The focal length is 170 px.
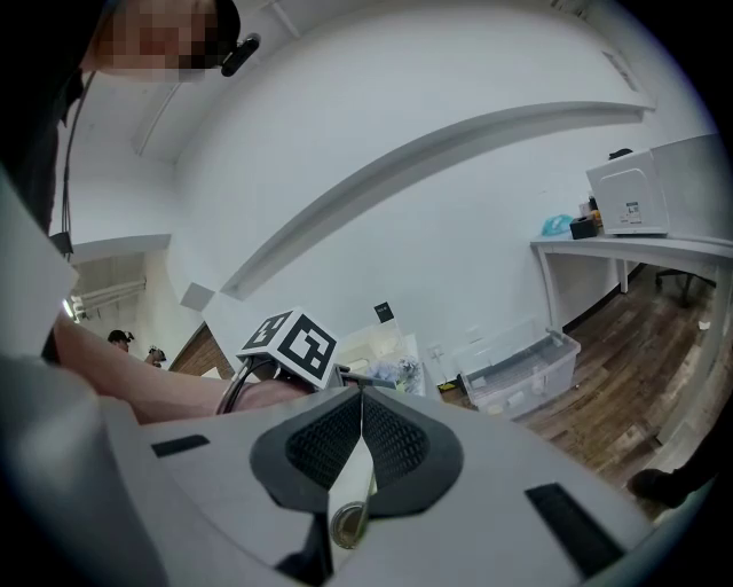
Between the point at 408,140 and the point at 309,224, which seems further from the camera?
the point at 309,224

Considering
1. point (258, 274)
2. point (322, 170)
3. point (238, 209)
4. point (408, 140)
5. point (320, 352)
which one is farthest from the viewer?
point (258, 274)

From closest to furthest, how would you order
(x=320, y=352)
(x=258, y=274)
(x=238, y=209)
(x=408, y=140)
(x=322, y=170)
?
(x=320, y=352)
(x=408, y=140)
(x=322, y=170)
(x=238, y=209)
(x=258, y=274)

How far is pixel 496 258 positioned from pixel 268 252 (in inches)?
55.93

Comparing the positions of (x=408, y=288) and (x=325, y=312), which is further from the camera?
(x=325, y=312)

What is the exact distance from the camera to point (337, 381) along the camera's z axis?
0.569 ft

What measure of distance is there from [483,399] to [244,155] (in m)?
1.979

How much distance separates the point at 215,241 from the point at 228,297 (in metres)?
0.449

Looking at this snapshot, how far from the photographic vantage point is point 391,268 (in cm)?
96.5

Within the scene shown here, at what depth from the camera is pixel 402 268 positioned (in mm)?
953

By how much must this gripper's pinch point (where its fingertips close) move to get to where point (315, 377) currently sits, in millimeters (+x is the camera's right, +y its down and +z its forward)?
(-39, 20, 45)

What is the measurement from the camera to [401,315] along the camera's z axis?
40.51 inches

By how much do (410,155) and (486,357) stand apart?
4.271 feet

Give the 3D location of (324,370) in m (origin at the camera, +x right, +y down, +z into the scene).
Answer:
(-0.040, 0.070, 0.163)

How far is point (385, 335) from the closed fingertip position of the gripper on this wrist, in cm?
38.2

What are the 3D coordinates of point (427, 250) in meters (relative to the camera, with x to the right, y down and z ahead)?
(0.341, -0.269, 0.897)

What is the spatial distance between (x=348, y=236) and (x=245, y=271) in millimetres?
812

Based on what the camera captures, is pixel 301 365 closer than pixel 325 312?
Yes

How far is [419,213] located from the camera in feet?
2.797

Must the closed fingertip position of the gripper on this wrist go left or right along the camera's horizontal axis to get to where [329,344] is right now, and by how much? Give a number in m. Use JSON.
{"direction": "left", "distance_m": 0.032}

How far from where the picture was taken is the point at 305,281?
1095 millimetres

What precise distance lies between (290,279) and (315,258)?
0.240 metres

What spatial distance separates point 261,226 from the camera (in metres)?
0.918

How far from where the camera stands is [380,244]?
94.1 cm

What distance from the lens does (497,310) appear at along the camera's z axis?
897 mm

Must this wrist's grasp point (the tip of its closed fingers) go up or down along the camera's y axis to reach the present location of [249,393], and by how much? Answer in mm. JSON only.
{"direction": "down", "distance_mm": 33}

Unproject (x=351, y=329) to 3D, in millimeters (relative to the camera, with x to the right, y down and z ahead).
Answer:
(-92, 194, 1120)
